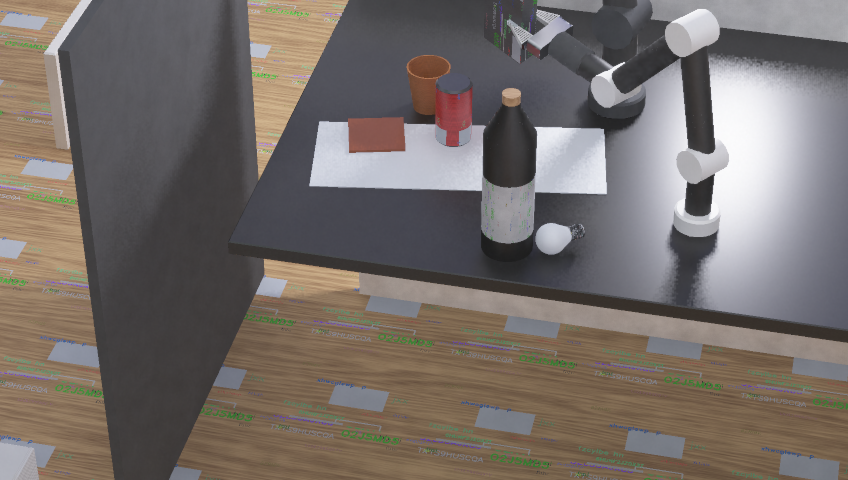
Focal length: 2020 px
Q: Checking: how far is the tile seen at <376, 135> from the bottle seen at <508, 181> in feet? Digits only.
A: 1.5
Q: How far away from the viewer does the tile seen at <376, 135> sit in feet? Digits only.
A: 12.1
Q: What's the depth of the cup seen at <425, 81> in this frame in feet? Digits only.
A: 12.1
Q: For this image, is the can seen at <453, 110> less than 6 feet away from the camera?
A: No
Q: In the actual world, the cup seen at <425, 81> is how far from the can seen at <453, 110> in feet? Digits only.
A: 0.4
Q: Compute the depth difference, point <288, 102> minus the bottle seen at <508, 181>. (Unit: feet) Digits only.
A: 6.4
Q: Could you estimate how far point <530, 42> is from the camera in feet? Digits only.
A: 11.7
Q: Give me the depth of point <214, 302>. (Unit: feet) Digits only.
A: 14.1
